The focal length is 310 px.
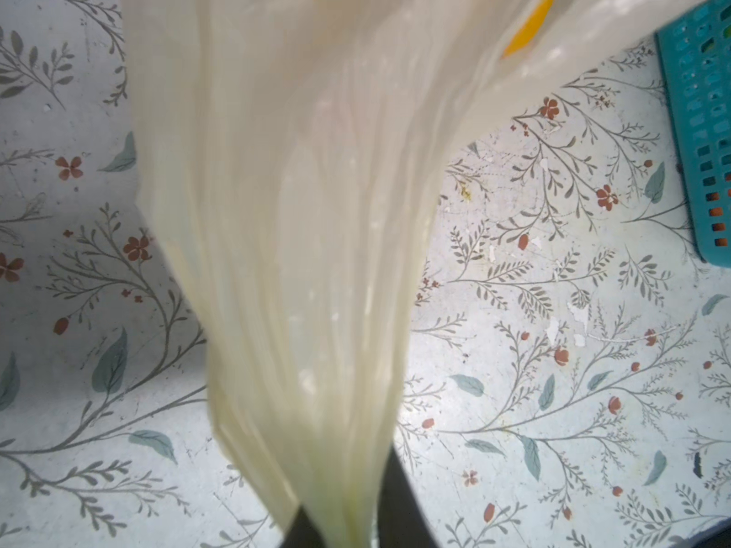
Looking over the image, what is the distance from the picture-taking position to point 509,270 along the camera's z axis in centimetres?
21.4

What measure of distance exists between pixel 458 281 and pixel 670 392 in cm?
19.6

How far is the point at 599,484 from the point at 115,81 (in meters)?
0.390

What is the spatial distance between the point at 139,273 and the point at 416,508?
0.550 feet

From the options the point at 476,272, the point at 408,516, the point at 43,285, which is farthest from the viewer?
the point at 476,272

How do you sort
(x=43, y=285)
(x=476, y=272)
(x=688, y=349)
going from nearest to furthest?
(x=43, y=285)
(x=476, y=272)
(x=688, y=349)

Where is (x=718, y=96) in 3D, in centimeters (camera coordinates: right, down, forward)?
(24.8, -11.7, 22.3)

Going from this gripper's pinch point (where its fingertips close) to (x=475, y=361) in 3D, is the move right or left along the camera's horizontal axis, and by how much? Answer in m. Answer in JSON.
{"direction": "right", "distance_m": 0.076}

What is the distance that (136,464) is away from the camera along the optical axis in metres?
0.156

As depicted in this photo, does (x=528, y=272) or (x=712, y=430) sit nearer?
(x=528, y=272)

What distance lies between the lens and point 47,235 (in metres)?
0.151

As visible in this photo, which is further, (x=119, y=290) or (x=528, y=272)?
(x=528, y=272)

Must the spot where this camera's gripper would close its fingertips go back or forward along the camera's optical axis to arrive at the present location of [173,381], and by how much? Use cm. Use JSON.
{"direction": "forward", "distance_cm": 6.8}

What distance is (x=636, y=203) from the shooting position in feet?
0.795

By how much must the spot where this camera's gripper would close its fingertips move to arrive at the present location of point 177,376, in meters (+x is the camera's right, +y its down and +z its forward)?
(-0.098, 0.001, 0.068)

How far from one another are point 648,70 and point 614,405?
0.809 feet

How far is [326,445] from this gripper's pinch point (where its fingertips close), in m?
0.009

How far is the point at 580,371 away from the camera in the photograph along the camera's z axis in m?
0.225

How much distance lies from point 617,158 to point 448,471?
0.248m

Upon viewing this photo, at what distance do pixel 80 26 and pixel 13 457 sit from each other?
20.7cm

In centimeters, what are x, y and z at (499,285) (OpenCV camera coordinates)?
(9.1, 0.7, 21.2)

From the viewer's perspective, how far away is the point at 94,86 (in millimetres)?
158

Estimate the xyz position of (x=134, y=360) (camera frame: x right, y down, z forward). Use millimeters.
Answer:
(-121, 42, 158)

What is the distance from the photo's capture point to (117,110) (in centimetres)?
16.0

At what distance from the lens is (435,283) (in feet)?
0.657

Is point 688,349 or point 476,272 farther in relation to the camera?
point 688,349

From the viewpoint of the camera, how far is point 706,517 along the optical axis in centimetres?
24.8
